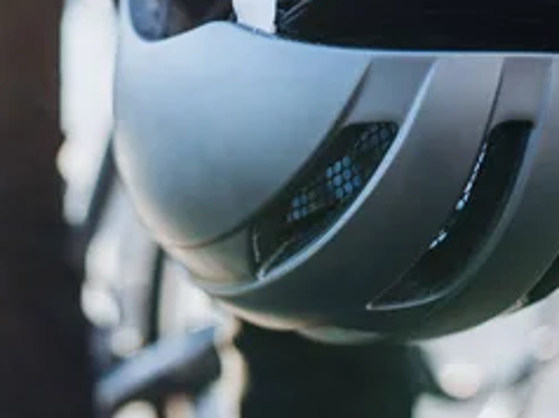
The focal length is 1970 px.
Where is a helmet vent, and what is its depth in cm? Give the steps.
Pixel: (466, 219)
Edges: (407, 304), (527, 123)
Size in pixels = √((527 − 407)² + (304 − 123)²) = 217 px
True size ≈ 10.3 cm
Depth = focal length × true size / size in pixels = 1970 × 10.3 / 217 = 93.5 cm
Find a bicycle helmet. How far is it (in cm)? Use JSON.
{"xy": [381, 99], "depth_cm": 89.0}
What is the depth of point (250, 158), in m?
0.923
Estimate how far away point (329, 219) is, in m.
0.935
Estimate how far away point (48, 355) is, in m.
1.307
